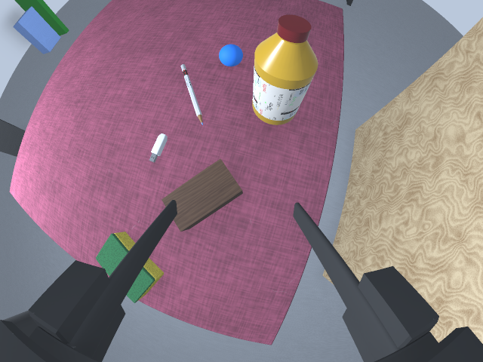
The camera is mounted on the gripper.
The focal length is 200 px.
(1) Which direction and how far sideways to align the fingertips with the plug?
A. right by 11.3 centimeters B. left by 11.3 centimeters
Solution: B
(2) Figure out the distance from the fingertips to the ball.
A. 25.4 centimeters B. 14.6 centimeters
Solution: A
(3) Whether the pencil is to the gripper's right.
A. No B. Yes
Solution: A
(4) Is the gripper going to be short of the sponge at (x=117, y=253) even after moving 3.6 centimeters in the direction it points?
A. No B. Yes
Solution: B
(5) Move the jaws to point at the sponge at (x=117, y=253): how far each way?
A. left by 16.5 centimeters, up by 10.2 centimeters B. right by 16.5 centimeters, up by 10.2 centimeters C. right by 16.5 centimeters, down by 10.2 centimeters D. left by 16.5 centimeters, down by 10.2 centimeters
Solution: D
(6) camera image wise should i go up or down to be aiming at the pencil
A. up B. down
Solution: A
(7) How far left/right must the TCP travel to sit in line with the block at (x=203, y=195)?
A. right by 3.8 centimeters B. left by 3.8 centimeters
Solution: B
